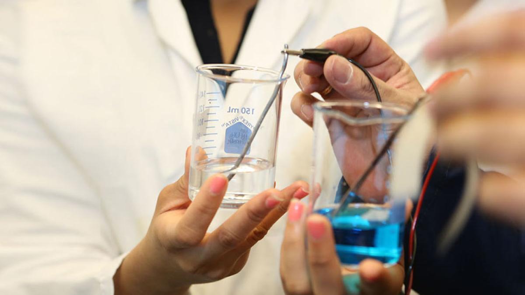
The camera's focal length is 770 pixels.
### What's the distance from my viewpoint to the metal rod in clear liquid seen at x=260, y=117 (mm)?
474 mm.

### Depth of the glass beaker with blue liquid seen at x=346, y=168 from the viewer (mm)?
422 mm.

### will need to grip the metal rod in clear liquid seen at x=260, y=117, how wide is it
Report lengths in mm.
3 mm.

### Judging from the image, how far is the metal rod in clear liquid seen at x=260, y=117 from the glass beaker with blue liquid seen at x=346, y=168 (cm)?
8 cm.

